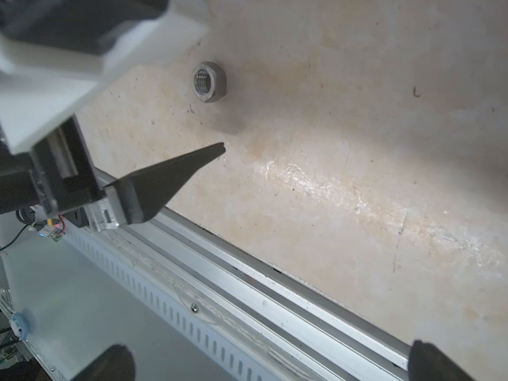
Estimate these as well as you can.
how far sideways is the silver nut at [210, 76] from the tool tip
I need it in millimeters. A rough figure will do.
=> left by 48
How far above or below the gripper's pointing line is the silver nut at [210, 76] in the wrist camera image (millimeters)? A rough figure will do.
=> up by 57
How far away does the silver nut at [210, 76] sit from the point where this was shot (millimeters)? A rough figure will do. Digits only.
=> 216
